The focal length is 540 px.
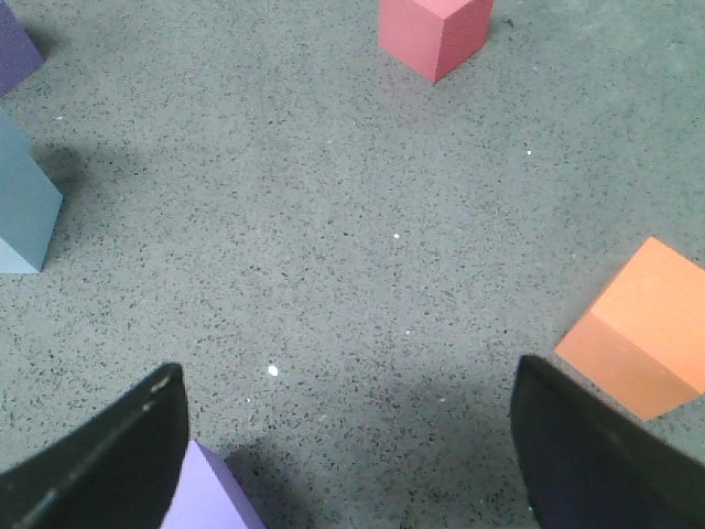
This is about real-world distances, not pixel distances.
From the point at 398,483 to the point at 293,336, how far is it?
10.1 cm

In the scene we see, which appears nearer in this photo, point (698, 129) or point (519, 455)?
point (519, 455)

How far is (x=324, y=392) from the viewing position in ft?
1.03

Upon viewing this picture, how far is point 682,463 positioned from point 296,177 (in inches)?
13.13

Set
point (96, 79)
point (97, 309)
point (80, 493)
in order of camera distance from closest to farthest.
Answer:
1. point (80, 493)
2. point (97, 309)
3. point (96, 79)

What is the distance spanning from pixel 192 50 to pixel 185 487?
34.9 cm

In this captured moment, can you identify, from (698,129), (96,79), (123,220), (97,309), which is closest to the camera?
(97,309)

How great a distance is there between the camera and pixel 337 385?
31.5cm

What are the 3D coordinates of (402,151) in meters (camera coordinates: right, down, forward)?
(0.039, -0.073, 0.398)

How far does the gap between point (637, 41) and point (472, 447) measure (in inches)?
14.27

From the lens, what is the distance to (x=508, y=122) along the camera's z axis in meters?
0.41

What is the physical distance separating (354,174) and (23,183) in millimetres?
210

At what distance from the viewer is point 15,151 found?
0.33 m

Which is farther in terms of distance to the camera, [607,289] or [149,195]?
[149,195]

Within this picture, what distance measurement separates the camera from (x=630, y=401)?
0.978ft

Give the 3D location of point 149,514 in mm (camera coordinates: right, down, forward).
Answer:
(-35, 46, 95)

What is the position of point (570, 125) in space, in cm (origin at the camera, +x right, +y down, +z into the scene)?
(16.5, -9.5, 40.8)

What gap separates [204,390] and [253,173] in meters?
0.16

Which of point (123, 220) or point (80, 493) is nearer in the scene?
point (80, 493)

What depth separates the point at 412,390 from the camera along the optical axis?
31.4cm

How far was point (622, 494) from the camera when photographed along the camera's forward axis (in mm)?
75

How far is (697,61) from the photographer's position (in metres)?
0.44

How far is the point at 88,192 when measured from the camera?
0.38 m
